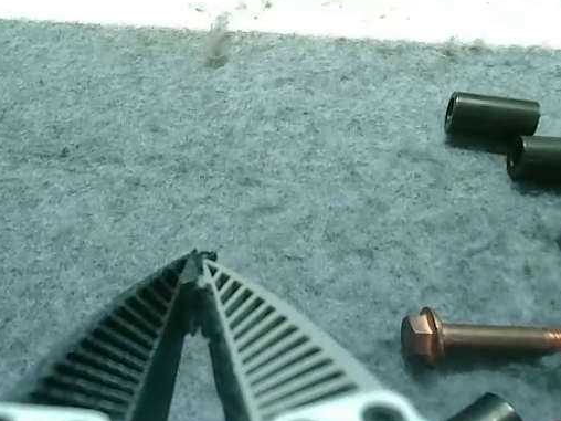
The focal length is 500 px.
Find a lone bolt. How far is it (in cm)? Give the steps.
Pixel: (477, 337)
Opposite edges: (401, 332), (553, 352)
Apparent span = √((553 − 401)² + (352 − 332)²) = 153 px
Real span ≈ 5.2 cm
Depth = focal length × real span ÷ apparent span = 500 × 5.2 ÷ 153 = 17.0 cm
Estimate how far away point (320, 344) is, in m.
0.094
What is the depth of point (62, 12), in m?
0.308
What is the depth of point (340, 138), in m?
0.235
